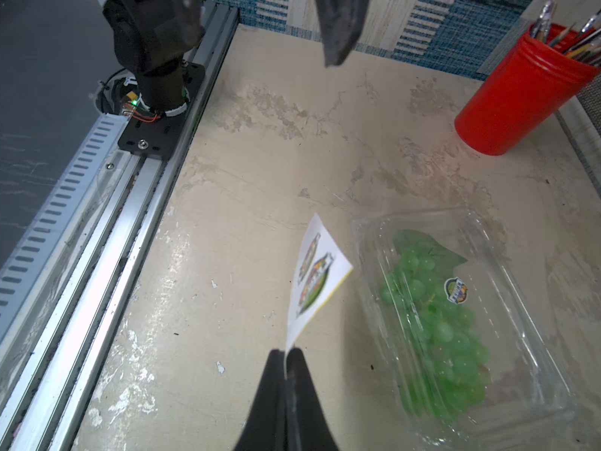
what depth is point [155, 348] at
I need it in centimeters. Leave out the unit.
25.0
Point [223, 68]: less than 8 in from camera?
nope
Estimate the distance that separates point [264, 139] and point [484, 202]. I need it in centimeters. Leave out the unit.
36.6
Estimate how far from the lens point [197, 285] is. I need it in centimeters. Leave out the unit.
28.5
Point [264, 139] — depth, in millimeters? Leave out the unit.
401
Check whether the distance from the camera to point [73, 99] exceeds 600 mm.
nope
